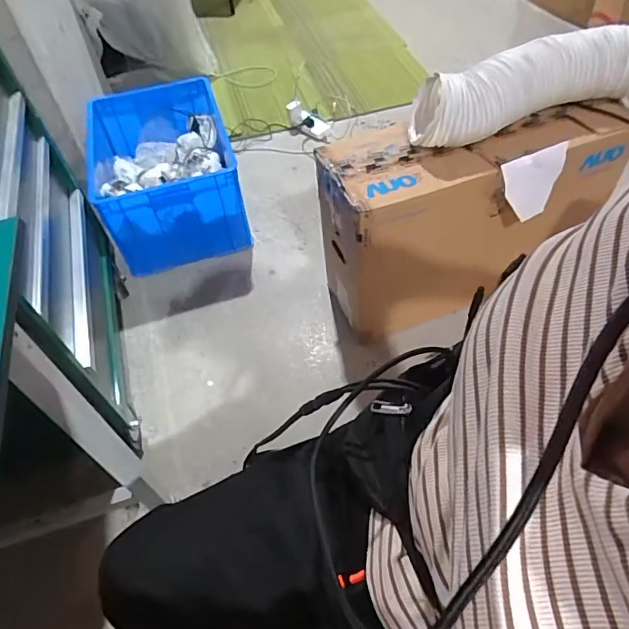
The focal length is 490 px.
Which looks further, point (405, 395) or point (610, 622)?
point (405, 395)

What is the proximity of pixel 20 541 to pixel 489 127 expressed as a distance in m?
1.277

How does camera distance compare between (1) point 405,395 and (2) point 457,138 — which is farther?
(2) point 457,138

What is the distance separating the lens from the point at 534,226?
1215 millimetres

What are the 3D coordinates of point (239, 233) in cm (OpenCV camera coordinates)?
(-24.2, -26.0, 157.9)

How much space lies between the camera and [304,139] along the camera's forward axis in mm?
1980

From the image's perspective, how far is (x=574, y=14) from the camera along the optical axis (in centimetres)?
229.4

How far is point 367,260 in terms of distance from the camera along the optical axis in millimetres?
1106

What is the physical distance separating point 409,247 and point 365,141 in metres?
0.272

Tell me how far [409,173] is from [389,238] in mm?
143

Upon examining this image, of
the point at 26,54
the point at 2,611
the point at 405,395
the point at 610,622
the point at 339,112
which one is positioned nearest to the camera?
the point at 610,622

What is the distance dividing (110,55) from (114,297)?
4.368ft

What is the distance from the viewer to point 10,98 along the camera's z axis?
3.495 ft

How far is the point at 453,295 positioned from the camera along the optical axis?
131.6cm

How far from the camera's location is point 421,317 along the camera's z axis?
1335mm

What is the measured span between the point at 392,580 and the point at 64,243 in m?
1.205

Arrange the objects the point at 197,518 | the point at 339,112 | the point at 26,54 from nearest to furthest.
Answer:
the point at 197,518, the point at 26,54, the point at 339,112

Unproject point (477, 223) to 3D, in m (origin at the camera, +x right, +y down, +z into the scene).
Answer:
(0.381, -0.212, 1.145)

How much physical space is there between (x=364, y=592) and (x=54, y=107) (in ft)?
4.841

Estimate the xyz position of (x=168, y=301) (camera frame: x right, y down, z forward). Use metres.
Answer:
(-0.440, -0.039, 1.486)

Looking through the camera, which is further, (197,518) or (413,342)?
(413,342)

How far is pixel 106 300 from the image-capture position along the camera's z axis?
1.380m

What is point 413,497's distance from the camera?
1.218 feet
